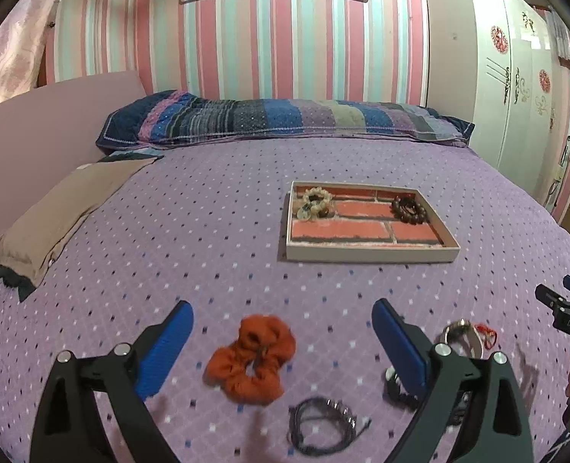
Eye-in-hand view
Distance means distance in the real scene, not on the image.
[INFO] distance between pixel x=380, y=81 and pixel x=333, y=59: 403 mm
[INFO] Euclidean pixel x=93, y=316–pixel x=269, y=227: 375 mm
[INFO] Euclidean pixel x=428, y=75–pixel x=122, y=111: 2257 mm
